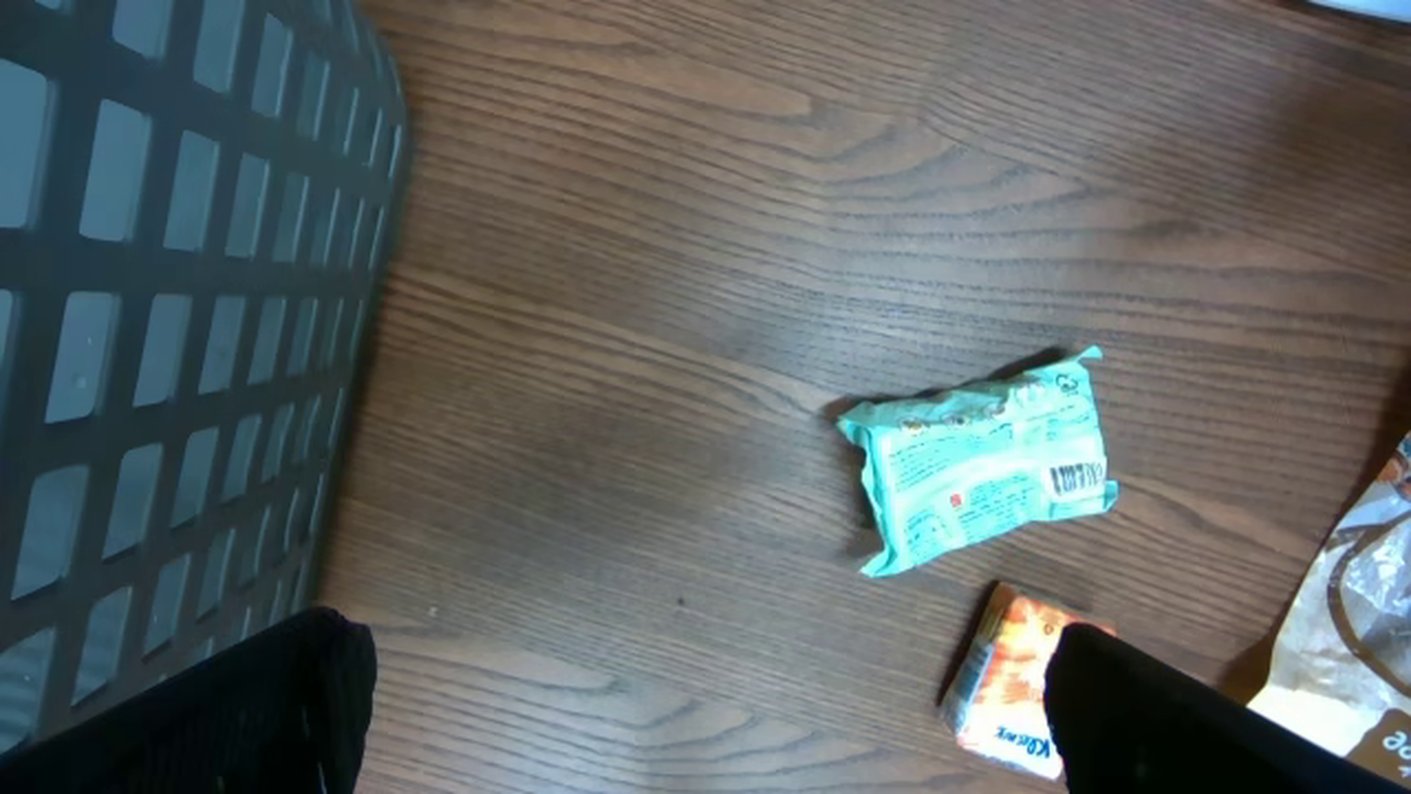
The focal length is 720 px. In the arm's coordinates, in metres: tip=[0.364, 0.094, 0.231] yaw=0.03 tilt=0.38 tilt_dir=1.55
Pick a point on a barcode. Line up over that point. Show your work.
Barcode: pixel (1074, 477)
Spot straight below the gripper: (695, 430)
Offset right in the picture: about 0.170 m
Offset up in the picture: about -0.016 m
Picture right, in the arm's axes = (cos(yaw), sin(yaw)) = (cos(0.03), sin(0.03)) = (1.000, 0.030)
Picture up, in the arm's axes = (-sin(yaw), cos(yaw)) = (-0.030, 1.000)
Move = offset right * picture right + offset up * picture up = 0.170 * (1.000, 0.030) + (-0.016) * (-0.030, 1.000) = (0.170, -0.011) m
Target = tip + move = (0.364, 0.094) + (0.170, -0.011) = (0.534, 0.083) m
Length of the move = sqrt(0.170^2 + (-0.011)^2) = 0.170 m
Already lined up (within 0.02 m)? 0.170 >= 0.02, so no
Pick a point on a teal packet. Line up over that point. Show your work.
Teal packet: pixel (986, 455)
Spot straight below the gripper: (695, 430)
Offset right in the picture: about 0.127 m
Offset up in the picture: about -0.006 m
Picture right, in the arm's axes = (cos(yaw), sin(yaw)) = (cos(0.03), sin(0.03)) = (1.000, 0.030)
Picture up, in the arm's axes = (-sin(yaw), cos(yaw)) = (-0.030, 1.000)
Move = offset right * picture right + offset up * picture up = 0.127 * (1.000, 0.030) + (-0.006) * (-0.030, 1.000) = (0.127, -0.002) m
Target = tip + move = (0.364, 0.094) + (0.127, -0.002) = (0.491, 0.092) m
Length of the move = sqrt(0.127^2 + (-0.002)^2) = 0.127 m
Already lined up (within 0.02 m)? 0.127 >= 0.02, so no
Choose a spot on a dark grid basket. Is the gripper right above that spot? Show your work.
Dark grid basket: pixel (203, 117)
Spot straight below the gripper: (695, 430)
Offset right in the picture: about -0.111 m
Offset up in the picture: about 0.089 m
Picture right, in the arm's axes = (cos(yaw), sin(yaw)) = (cos(0.03), sin(0.03)) = (1.000, 0.030)
Picture up, in the arm's axes = (-sin(yaw), cos(yaw)) = (-0.030, 1.000)
Move = offset right * picture right + offset up * picture up = -0.111 * (1.000, 0.030) + 0.089 * (-0.030, 1.000) = (-0.114, 0.086) m
Target = tip + move = (0.364, 0.094) + (-0.114, 0.086) = (0.250, 0.180) m
Length of the move = sqrt((-0.114)^2 + 0.086^2) = 0.143 m
Lined up (within 0.02 m)? 0.143 >= 0.02, so no
